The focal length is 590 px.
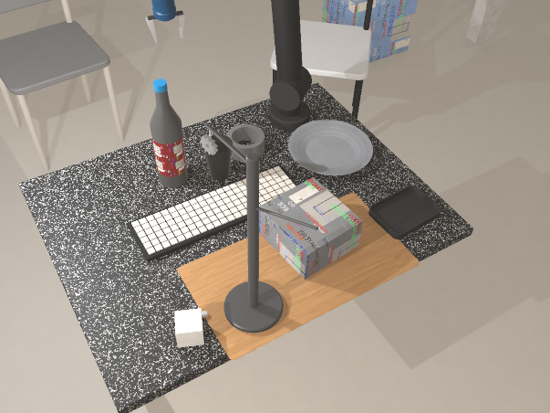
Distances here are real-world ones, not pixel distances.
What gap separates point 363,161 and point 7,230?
167.1 cm

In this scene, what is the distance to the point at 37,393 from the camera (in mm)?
2040

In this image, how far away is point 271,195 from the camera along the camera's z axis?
1.511 m

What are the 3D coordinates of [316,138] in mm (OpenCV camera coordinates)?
(121, -195, 1689)

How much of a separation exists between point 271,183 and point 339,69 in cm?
123.2

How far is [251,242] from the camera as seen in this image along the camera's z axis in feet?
3.666

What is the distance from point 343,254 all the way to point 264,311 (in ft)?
0.823

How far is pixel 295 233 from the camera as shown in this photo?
132.8cm

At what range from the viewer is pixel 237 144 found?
159.5cm

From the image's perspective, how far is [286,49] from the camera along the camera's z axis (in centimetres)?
154.8

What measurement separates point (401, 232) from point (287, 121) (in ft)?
1.560

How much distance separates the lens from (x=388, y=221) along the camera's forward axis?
147.6 cm

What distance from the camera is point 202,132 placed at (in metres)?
1.702

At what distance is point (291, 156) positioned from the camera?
5.376 feet

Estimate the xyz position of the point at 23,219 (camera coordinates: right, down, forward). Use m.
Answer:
(-1.085, 0.057, 2.576)

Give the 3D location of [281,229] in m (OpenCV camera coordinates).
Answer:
(0.015, 0.052, 1.335)
